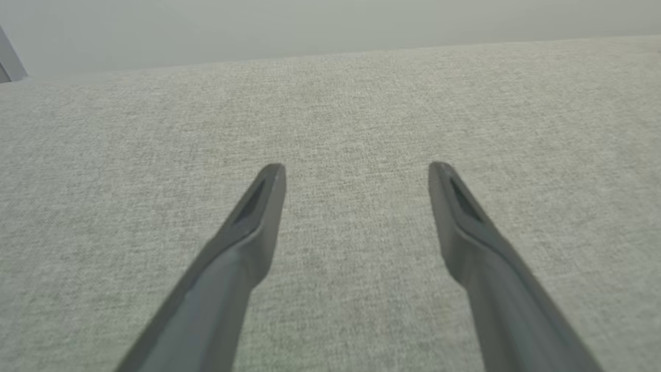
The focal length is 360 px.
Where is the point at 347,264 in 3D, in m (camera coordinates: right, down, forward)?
(0.006, 0.027, 0.127)

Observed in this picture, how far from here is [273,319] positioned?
0.376 feet

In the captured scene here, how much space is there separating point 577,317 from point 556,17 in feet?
1.719

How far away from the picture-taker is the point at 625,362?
10.0 centimetres

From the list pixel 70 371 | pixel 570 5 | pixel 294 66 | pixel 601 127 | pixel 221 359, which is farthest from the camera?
pixel 570 5

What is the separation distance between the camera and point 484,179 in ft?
0.503

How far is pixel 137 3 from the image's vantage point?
43.6 cm

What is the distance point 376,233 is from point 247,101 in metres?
0.122

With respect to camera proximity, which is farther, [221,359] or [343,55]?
[343,55]

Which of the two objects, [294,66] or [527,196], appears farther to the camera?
[294,66]

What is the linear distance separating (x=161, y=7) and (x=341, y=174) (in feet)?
1.382

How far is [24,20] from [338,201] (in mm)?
545

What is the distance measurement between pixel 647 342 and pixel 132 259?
0.167 metres

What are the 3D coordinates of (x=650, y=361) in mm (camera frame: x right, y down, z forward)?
(90, 50, 100)

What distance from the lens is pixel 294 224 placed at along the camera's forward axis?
0.461 ft

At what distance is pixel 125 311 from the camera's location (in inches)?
4.67

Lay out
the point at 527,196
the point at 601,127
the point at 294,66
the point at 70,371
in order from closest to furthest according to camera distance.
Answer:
the point at 70,371 < the point at 527,196 < the point at 601,127 < the point at 294,66

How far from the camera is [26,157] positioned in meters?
0.179

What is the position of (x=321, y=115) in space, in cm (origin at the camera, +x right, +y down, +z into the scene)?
(-0.4, -3.9, 19.6)

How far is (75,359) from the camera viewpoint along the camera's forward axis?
10.9cm

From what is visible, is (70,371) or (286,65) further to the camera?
(286,65)

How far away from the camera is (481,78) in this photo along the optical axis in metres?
0.226

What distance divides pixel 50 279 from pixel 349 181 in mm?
114
